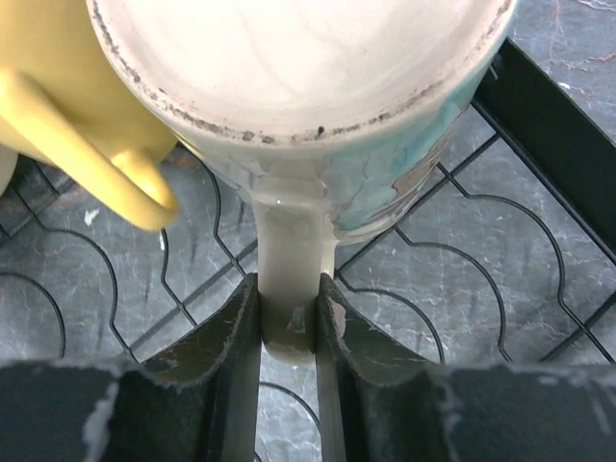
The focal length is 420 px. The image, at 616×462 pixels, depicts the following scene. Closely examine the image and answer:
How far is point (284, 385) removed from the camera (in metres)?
0.22

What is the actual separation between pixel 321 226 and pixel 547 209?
155 mm

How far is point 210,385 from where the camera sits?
0.203 ft

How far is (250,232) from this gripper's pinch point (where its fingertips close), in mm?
86

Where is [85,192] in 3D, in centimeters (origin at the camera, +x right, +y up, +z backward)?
(-13.1, 2.3, -23.8)

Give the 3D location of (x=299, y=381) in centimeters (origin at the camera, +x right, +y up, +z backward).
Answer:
(-0.5, -8.0, -22.0)

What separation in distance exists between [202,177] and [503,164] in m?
0.16

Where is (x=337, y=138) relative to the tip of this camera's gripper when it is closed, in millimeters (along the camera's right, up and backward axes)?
(13, 37, 67)

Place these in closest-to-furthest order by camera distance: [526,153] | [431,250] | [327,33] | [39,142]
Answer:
[327,33] < [39,142] < [526,153] < [431,250]

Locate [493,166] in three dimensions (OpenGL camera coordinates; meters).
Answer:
(0.097, 0.034, -0.222)

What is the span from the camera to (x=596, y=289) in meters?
0.21

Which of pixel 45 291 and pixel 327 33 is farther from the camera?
pixel 45 291

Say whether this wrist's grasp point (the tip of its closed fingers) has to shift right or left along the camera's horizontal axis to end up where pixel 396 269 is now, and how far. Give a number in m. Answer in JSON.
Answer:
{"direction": "right", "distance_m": 0.054}

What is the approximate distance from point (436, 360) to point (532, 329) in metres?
0.05

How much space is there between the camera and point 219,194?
0.23 m

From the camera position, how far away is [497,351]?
0.705 ft

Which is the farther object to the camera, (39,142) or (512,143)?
(512,143)

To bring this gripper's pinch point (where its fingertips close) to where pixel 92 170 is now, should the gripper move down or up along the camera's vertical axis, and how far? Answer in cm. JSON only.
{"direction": "up", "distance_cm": 4.0}

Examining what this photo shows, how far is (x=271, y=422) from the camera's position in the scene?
0.720ft

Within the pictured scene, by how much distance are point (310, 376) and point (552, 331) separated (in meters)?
0.13

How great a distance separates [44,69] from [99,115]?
1.04 inches

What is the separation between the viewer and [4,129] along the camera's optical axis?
13.6 cm

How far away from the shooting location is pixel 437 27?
0.267 ft

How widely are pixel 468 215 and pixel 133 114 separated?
0.17 meters

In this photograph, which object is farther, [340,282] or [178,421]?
[340,282]

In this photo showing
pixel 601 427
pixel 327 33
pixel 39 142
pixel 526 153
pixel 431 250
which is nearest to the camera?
pixel 601 427

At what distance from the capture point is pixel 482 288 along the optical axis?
21.7 cm
